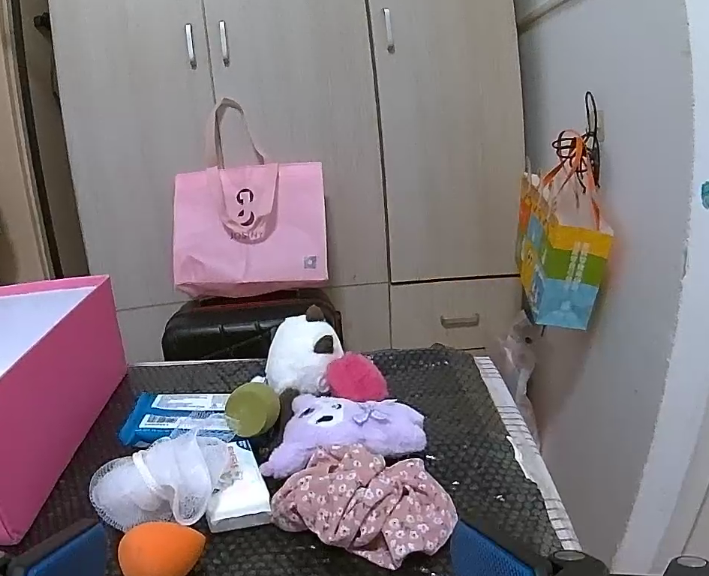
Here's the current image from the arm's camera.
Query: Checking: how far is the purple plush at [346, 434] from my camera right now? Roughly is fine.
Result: 37 cm
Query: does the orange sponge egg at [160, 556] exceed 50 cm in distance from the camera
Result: No
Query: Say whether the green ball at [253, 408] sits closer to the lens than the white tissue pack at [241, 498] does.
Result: No
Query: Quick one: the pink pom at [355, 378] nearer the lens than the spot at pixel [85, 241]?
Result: Yes
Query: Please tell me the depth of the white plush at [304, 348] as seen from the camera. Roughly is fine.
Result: 47 cm
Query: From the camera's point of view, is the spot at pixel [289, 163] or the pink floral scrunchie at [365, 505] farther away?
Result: The spot at pixel [289, 163]
